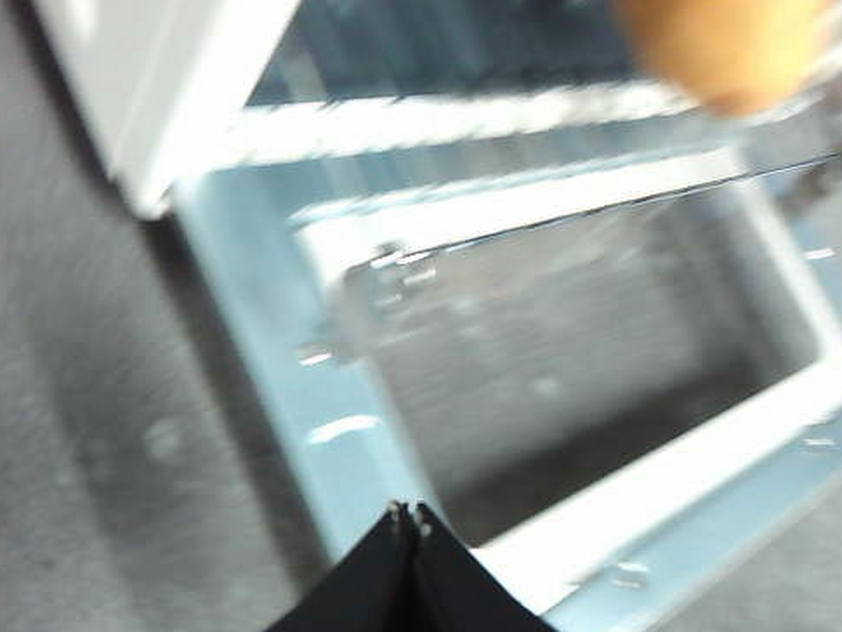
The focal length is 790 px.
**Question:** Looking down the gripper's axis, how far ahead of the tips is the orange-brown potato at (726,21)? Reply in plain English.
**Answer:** The orange-brown potato at (726,21) is 15.3 centimeters ahead.

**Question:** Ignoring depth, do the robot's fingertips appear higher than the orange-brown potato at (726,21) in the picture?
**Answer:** No.

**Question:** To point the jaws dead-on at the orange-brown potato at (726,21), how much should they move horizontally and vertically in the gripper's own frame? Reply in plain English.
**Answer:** In gripper coordinates, pointing the fingers straight at the orange-brown potato at (726,21) calls for a shift of 9.4 centimeters right and 8.6 centimeters up.

